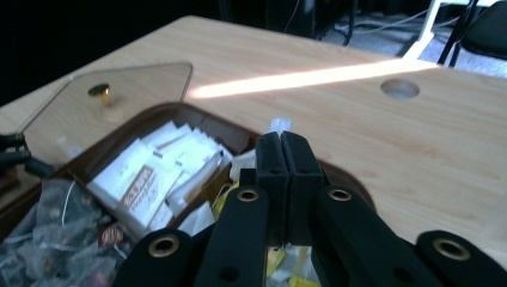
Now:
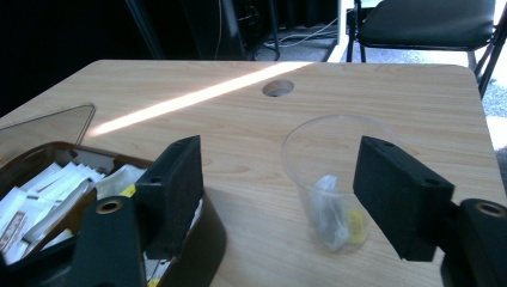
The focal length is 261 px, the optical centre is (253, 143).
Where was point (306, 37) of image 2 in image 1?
[382, 27]
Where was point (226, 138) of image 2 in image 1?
[344, 133]
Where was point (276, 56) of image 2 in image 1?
[345, 42]
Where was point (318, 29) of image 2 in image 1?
[398, 19]
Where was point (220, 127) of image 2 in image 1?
[336, 119]
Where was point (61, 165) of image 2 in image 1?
[176, 125]
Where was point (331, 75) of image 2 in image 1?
[466, 87]
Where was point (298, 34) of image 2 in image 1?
[373, 21]
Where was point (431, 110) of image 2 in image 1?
out of view
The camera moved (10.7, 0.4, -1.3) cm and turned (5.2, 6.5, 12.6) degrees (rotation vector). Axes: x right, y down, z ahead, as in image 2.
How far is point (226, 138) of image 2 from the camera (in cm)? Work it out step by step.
Match in image 1: (344, 133)
Lens distortion: small
With the camera's turn undone = (344, 133) rotated by (-5.2, -6.5, -12.6) degrees = (310, 141)
Parallax in x = 310 − 226 = 84 px
Pixels from centre = 310 − 253 = 57 px
Depth = (focal length × move right − pixels from centre × move ahead) ÷ parallax = (261 × 10.7 − 57 × (-1.3)) ÷ 84 = (2792.7 − (-74.1)) ÷ 84 = 2866.8 ÷ 84 = 34.1 cm
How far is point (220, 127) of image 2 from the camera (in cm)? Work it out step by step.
Match in image 1: (336, 119)
Lens distortion: small
With the camera's turn undone = (336, 119) rotated by (-5.2, -6.5, -12.6) degrees = (300, 129)
Parallax in x = 300 − 220 = 80 px
Pixels from centre = 300 − 253 = 47 px
Depth = (focal length × move right − pixels from centre × move ahead) ÷ parallax = (261 × 10.7 − 47 × (-1.3)) ÷ 80 = (2792.7 − (-61.1)) ÷ 80 = 2853.8 ÷ 80 = 35.7 cm
